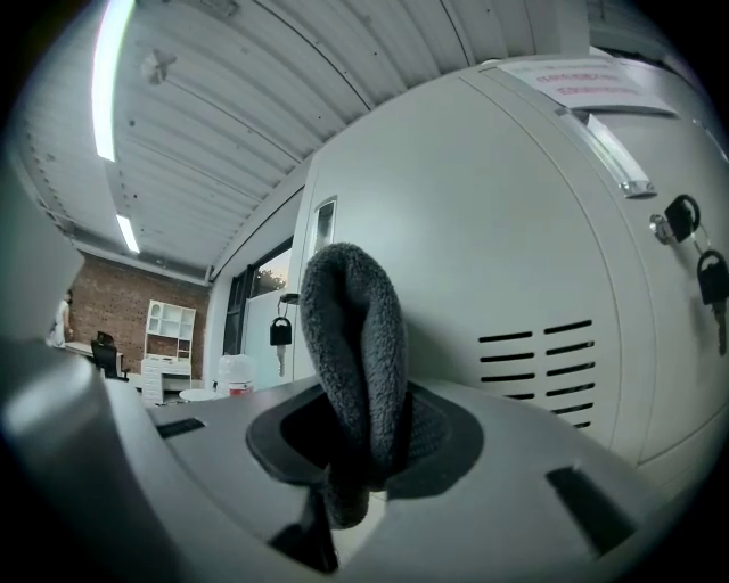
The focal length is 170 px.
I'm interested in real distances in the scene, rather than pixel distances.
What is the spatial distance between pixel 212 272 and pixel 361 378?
4612mm

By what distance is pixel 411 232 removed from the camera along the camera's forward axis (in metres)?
0.127

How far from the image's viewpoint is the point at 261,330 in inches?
75.25

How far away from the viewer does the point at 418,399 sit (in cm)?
6.9

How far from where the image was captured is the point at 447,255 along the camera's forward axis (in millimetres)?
107

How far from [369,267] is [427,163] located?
0.436 ft

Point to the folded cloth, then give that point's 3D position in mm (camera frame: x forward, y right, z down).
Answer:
(355,342), at (73, -4, 24)

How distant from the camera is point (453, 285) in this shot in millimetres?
101

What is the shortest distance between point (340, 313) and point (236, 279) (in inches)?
155.47

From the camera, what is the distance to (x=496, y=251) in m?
0.089

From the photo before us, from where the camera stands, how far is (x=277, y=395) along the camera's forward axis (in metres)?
0.069

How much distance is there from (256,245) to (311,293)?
2.500m

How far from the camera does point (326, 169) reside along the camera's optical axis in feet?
0.790

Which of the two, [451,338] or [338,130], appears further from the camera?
[338,130]

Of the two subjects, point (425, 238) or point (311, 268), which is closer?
point (311, 268)

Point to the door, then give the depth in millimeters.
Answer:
[477,229], 98 millimeters

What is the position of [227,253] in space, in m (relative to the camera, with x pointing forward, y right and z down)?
(2.395, -2.312, -0.549)

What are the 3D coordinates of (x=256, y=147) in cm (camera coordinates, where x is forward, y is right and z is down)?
(104.1, -89.4, -114.0)

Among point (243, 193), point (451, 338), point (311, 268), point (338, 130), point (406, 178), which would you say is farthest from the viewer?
point (243, 193)
